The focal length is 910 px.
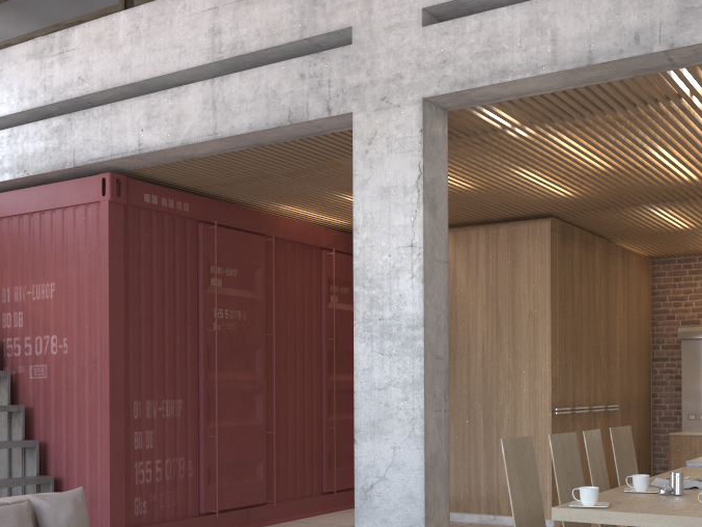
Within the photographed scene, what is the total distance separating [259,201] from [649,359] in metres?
6.25

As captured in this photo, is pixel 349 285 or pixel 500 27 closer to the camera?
pixel 500 27

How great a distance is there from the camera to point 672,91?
5717 millimetres

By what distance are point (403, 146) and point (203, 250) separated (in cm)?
305

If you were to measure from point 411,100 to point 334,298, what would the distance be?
4222mm

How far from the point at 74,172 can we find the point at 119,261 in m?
0.89

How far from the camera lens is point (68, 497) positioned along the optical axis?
18.1ft

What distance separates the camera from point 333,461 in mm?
9780

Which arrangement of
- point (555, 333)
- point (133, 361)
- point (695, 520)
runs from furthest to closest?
point (555, 333), point (133, 361), point (695, 520)

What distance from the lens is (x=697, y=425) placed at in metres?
11.7

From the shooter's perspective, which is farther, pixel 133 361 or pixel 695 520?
pixel 133 361

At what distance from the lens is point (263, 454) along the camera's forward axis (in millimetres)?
8779

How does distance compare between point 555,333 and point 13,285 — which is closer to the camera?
point 13,285

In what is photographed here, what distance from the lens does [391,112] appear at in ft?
19.5

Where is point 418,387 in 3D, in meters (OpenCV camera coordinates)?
(0.42, 0.77, 5.61)

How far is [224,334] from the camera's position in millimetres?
8472

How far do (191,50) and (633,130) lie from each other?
3.25 metres

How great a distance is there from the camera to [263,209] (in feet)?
30.6

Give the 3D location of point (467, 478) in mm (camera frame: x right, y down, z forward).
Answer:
(1254, 2317, 9590)

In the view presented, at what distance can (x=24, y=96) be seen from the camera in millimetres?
8076

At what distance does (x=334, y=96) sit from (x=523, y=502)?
9.84 ft

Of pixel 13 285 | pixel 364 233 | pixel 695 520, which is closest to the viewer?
pixel 695 520

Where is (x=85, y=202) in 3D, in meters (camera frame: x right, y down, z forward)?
(-2.16, -0.48, 7.67)
